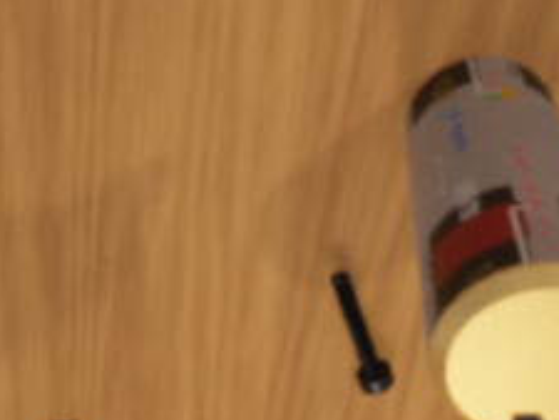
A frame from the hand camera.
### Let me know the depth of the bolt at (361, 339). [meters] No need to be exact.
Roughly 0.36 meters

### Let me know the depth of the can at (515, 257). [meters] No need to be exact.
Roughly 0.20 meters

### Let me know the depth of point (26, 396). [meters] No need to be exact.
Roughly 0.40 meters

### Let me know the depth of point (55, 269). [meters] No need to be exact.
Roughly 0.37 meters

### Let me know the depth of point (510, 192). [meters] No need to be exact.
Roughly 0.23 meters

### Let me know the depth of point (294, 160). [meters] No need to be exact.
Roughly 0.34 meters

